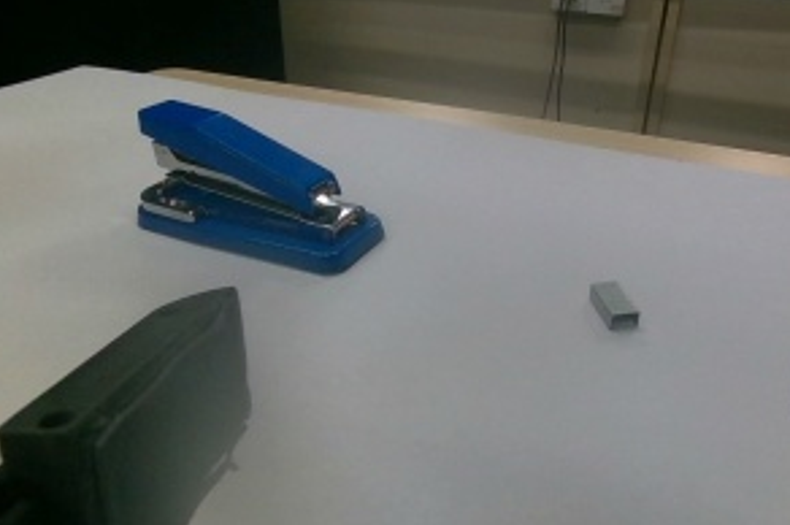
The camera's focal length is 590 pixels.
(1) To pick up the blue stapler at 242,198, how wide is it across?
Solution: 2.3 inches
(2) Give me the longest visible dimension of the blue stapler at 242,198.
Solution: 4.8 inches
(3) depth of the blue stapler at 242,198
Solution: 11.7 inches
